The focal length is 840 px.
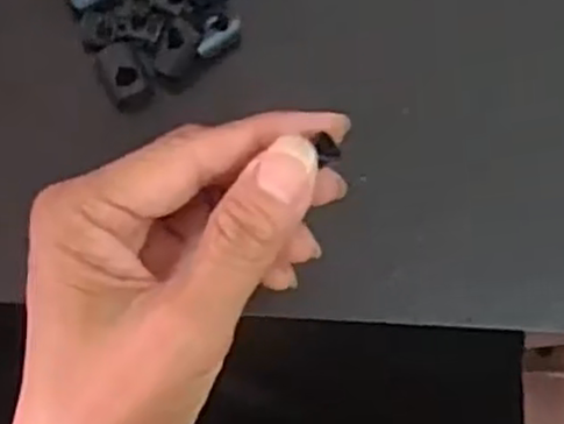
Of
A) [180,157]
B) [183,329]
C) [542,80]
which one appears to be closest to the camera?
[183,329]

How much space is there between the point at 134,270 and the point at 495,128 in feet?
0.662

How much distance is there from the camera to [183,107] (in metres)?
0.313

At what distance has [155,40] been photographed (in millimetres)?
293

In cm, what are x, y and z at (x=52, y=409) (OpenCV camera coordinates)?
(-6.1, 5.2, 21.6)

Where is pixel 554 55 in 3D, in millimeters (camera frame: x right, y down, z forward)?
(111, -64, 363)

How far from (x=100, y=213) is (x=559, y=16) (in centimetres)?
22.3

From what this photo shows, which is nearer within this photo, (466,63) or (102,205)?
(102,205)

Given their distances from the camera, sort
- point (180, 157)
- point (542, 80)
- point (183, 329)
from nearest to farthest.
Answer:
point (183, 329) < point (180, 157) < point (542, 80)

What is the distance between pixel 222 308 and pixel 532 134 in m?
0.201

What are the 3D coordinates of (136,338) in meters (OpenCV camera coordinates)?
(-0.038, 0.033, 0.214)

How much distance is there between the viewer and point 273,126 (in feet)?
0.788

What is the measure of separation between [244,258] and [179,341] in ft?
0.095

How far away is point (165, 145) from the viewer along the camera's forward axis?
0.778ft

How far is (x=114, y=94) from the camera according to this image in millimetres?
291

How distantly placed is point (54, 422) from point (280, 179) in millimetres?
88

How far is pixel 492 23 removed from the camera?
0.368 m

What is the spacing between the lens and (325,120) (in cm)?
24.1

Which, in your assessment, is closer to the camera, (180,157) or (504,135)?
(180,157)

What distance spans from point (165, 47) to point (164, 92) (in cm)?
2.0

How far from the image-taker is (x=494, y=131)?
374mm

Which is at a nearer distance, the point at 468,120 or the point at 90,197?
the point at 90,197

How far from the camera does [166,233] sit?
10.32 inches
